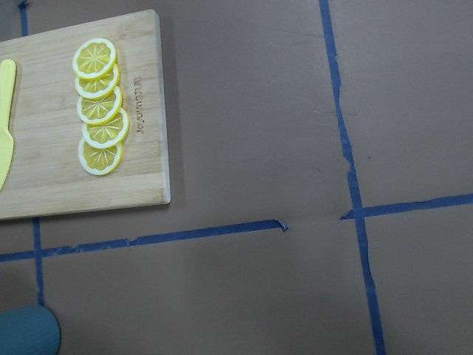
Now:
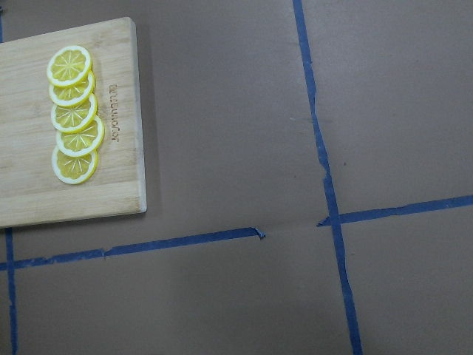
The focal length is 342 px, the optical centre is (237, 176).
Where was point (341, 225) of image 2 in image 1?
[365, 218]
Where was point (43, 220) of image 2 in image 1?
[69, 210]
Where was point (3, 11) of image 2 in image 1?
[27, 4]
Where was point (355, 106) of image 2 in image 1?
[381, 99]
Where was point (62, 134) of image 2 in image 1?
[88, 126]
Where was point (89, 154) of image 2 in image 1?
[115, 146]
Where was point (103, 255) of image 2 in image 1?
[127, 245]
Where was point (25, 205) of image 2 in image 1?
[52, 195]
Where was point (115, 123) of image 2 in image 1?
[140, 116]
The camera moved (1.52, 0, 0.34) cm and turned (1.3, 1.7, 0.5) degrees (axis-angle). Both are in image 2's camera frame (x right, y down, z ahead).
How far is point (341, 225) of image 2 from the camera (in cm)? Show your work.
Same point in image 1: (365, 218)
Lens distortion: small
Corrected for the turn = (365, 218) rotated by (-1.3, -1.7, -0.5) degrees = (354, 224)
Parallax in x = 354 − 341 = 13 px
Pixels from centre = 354 − 237 = 117 px
Depth = (focal length × move right − pixels from centre × move ahead) ÷ parallax = (342 × 1.52 − 117 × 0.34) ÷ 13 = (519.84 − 39.78) ÷ 13 = 480.06 ÷ 13 = 36.9 cm
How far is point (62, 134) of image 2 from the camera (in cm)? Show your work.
Same point in image 1: (88, 126)
Lens distortion: small
Corrected for the turn = (88, 126) rotated by (-1.3, -1.7, -0.5) degrees = (76, 135)
Parallax in x = 76 − 62 = 14 px
Pixels from centre = 76 − 237 = -161 px
Depth = (focal length × move right − pixels from centre × move ahead) ÷ parallax = (342 × 1.52 − (-161) × 0.34) ÷ 14 = (519.84 − (-54.74)) ÷ 14 = 574.58 ÷ 14 = 41.0 cm
